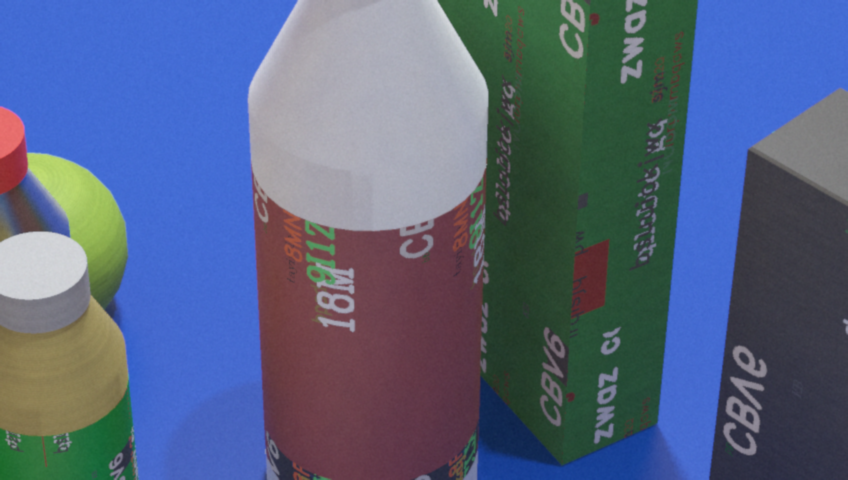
The point at x=667, y=176 sits 740 mm from the camera.
From where the picture was taken, the point at x=68, y=241 is about 707 mm away.
The depth of the point at x=809, y=299 is 659 mm.
Of the point at x=419, y=182 and the point at x=651, y=325, the one nearer the lens is the point at x=419, y=182.
In this image, the depth of the point at x=637, y=335 is roughly 777 mm.
The point at x=679, y=294 sits 862 mm from the camera.
